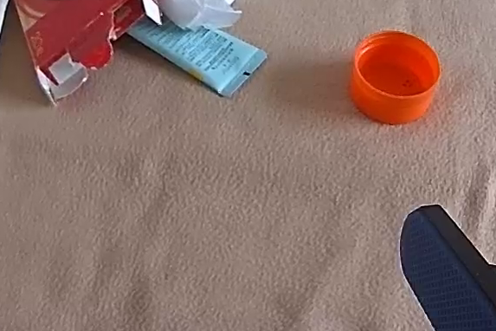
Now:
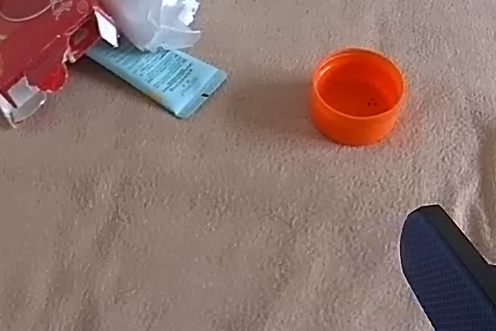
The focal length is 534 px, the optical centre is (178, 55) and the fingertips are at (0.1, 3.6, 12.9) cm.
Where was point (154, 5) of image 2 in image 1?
out of view
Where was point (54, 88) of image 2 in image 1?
[98, 65]
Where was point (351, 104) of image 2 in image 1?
[390, 84]
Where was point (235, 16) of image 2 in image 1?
out of view
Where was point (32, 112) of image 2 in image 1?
[73, 89]
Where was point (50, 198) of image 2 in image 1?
[95, 177]
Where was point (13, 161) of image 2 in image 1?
[54, 140]
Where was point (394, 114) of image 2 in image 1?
[430, 95]
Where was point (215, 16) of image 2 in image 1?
out of view
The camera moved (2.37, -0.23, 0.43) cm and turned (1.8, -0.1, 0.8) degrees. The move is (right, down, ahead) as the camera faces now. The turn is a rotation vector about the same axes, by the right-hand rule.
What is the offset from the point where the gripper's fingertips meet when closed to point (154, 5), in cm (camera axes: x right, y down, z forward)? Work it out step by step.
In image 1: out of view, so can't triangulate
Depth by eye ~ 28.2 cm
Right of the camera = (x - centre x) * depth / focal length = (154 - 178) * 28.2 / 534 = -1.3 cm
Down from the camera = (y - centre y) * depth / focal length = (5 - 55) * 28.2 / 534 = -2.6 cm
From the fingertips = (right, down, depth) - fingertips = (-1.3, -2.6, 28.2) - (0.1, 3.6, 12.9) = (-1.4, -6.2, 15.3) cm
Between the fingers? no
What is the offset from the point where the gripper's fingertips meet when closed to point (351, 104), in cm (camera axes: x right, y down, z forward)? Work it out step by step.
In image 1: (390, 84)
Lens distortion: too large to triangulate
Depth by eye ~ 26.5 cm
Right of the camera ~ 9.0 cm
Down from the camera ~ 2.6 cm
From the fingertips = (right, down, depth) - fingertips = (9.0, 2.6, 26.5) - (0.1, 3.6, 12.9) = (8.9, -1.0, 13.6) cm
Between the fingers? no
